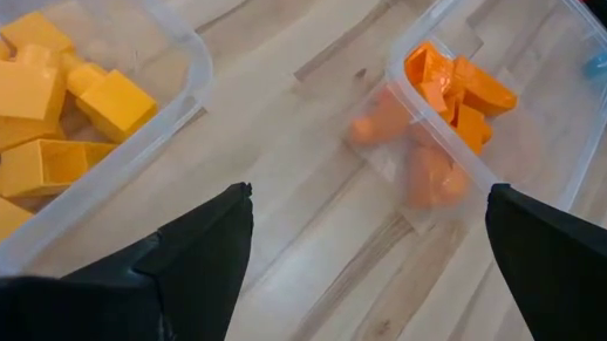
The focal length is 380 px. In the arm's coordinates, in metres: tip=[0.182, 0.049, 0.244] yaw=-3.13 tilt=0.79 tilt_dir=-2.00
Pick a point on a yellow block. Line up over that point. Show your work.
Yellow block: pixel (41, 166)
Going straight down, the gripper lands at: (235, 248)
Gap right in the image: about -0.139 m
Gap up in the image: about 0.045 m
Image right, in the arm's axes = (cos(yaw), sin(yaw)) = (cos(-3.13), sin(-3.13)) = (-1.000, -0.012)
Image up, in the arm's axes = (-sin(yaw), cos(yaw)) = (0.012, -1.000)
Move = gap right * image right + gap up * image up = -0.139 * (-1.000, -0.012) + 0.045 * (0.012, -1.000) = (0.140, -0.043) m
Goal = tip + move = (0.182, 0.049) + (0.140, -0.043) = (0.322, 0.006) m
Distance to move = sqrt(0.140^2 + (-0.043)^2) = 0.146 m
Already lined up (within 0.02 m)? 0.146 >= 0.02, so no
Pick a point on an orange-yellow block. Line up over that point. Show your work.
Orange-yellow block: pixel (31, 29)
Going straight down, the gripper lands at: (235, 248)
Gap right in the image: about -0.174 m
Gap up in the image: about 0.153 m
Image right, in the arm's axes = (cos(yaw), sin(yaw)) = (cos(-3.13), sin(-3.13)) = (-1.000, -0.012)
Image up, in the arm's axes = (-sin(yaw), cos(yaw)) = (0.012, -1.000)
Move = gap right * image right + gap up * image up = -0.174 * (-1.000, -0.012) + 0.153 * (0.012, -1.000) = (0.176, -0.151) m
Goal = tip + move = (0.182, 0.049) + (0.176, -0.151) = (0.358, -0.102) m
Distance to move = sqrt(0.176^2 + (-0.151)^2) = 0.232 m
Already lined up (within 0.02 m)? 0.232 >= 0.02, so no
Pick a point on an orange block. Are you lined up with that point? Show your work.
Orange block: pixel (489, 96)
Going straight down, the gripper lands at: (235, 248)
Gap right in the image: about 0.284 m
Gap up in the image: about 0.183 m
Image right, in the arm's axes = (cos(yaw), sin(yaw)) = (cos(-3.13), sin(-3.13)) = (-1.000, -0.012)
Image up, in the arm's axes = (-sin(yaw), cos(yaw)) = (0.012, -1.000)
Move = gap right * image right + gap up * image up = 0.284 * (-1.000, -0.012) + 0.183 * (0.012, -1.000) = (-0.282, -0.186) m
Goal = tip + move = (0.182, 0.049) + (-0.282, -0.186) = (-0.100, -0.137) m
Distance to move = sqrt((-0.282)^2 + (-0.186)^2) = 0.338 m
Lined up (within 0.02 m)? 0.338 >= 0.02, so no
